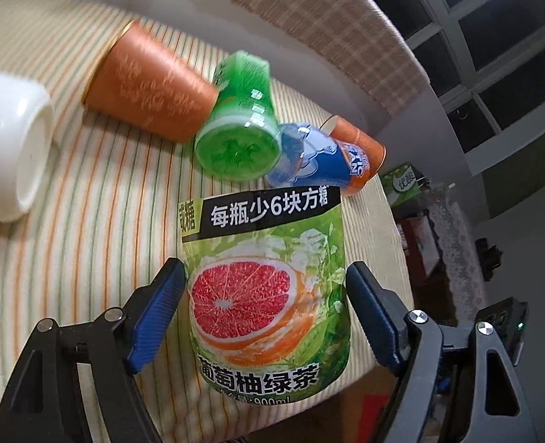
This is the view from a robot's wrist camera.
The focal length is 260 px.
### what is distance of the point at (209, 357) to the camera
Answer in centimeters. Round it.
10 centimeters

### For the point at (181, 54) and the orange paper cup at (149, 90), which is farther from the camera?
the point at (181, 54)

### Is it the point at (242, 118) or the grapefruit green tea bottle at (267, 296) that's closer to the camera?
the grapefruit green tea bottle at (267, 296)

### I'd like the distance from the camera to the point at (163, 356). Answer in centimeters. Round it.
13 centimeters

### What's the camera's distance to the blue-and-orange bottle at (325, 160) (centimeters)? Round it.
22 centimeters

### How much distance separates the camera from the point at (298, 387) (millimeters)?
91 millimeters

